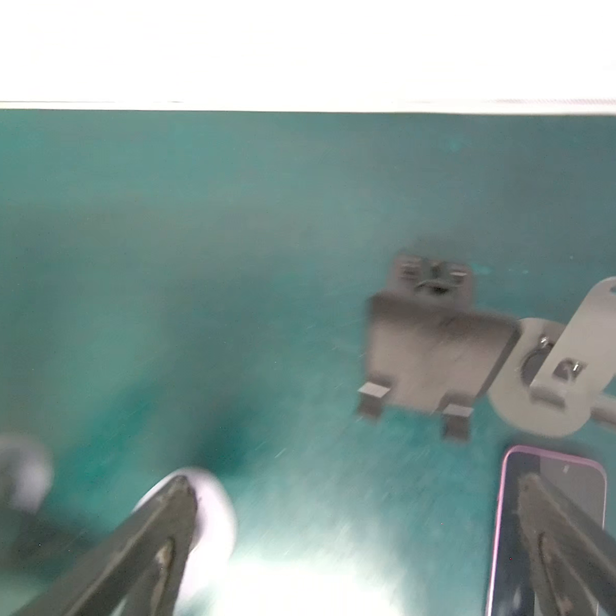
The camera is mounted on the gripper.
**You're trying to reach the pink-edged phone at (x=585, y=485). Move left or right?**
Right.

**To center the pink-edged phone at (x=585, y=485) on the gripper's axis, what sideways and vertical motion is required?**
Right 18.1 centimeters, then down 14.0 centimeters.

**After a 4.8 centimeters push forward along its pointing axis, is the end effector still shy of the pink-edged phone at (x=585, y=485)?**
Yep.

